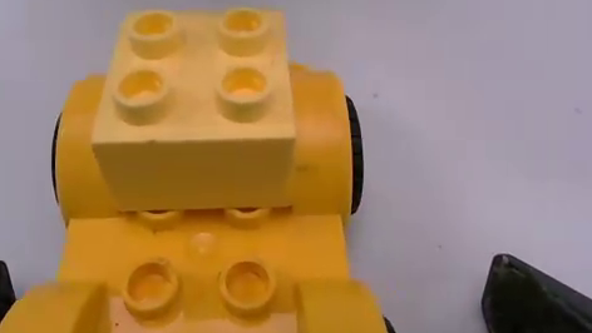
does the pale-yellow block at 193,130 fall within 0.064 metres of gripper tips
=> yep
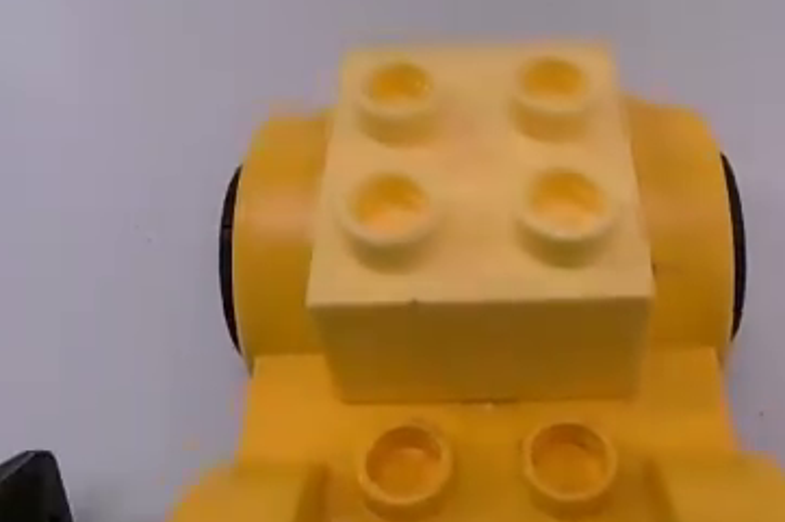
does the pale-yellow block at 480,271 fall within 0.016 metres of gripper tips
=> nope
